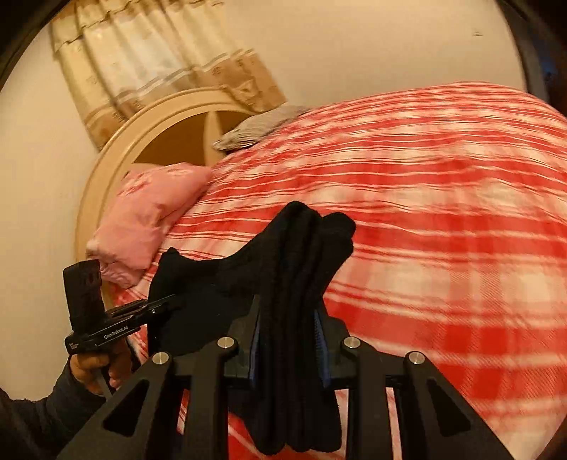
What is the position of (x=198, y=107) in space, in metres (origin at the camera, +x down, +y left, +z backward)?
(-0.828, 0.527, -1.056)

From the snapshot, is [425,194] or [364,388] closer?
[364,388]

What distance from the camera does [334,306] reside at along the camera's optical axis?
9.43 inches

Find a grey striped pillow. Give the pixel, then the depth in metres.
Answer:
(255, 128), 1.107 metres

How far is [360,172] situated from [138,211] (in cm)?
64.0

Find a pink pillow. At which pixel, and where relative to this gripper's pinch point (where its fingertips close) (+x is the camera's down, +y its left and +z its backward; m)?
[149,212], offset (-0.135, 0.433, -0.459)

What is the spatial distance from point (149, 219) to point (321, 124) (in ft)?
2.551

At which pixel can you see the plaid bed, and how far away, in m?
(442, 230), 0.234 m

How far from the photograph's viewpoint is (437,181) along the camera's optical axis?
29.8cm

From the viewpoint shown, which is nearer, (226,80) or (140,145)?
(140,145)

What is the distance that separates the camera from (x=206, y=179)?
0.822m

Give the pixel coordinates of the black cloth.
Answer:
(301, 268)

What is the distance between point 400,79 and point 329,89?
670mm

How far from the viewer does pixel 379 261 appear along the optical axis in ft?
0.834

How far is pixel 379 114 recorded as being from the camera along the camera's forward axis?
0.656 m

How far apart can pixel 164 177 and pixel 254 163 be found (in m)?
0.347

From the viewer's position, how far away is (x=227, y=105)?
1.209 meters

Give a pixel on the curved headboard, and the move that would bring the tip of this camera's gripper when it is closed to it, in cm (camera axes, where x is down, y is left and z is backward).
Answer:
(117, 149), offset (-49.6, 82.0, -62.2)

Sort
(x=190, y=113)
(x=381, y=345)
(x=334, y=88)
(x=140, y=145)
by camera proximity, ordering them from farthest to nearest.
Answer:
1. (x=334, y=88)
2. (x=190, y=113)
3. (x=140, y=145)
4. (x=381, y=345)

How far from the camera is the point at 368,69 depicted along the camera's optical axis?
1.318m

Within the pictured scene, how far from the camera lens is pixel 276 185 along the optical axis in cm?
54.2

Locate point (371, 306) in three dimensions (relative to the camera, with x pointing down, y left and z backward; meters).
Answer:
(0.069, -0.094, -0.219)
